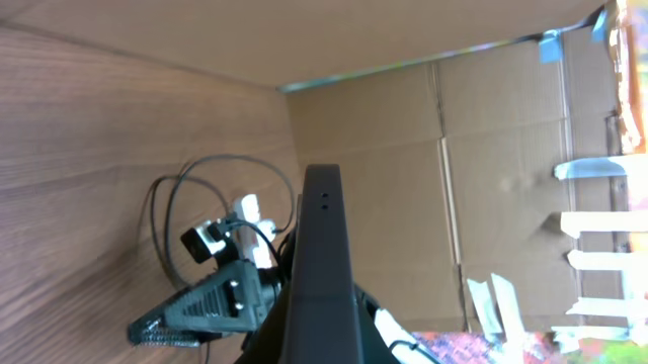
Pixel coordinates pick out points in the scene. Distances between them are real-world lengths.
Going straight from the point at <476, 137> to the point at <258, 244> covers six hundred fifty-two millimetres.
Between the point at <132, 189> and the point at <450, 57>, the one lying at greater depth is the point at <450, 57>.
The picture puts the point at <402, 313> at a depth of one thousand forty-six millimetres.
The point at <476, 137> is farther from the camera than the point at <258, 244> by two hundred thirty-eight millimetres.
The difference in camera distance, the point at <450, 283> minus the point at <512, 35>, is two hundred millimetres.
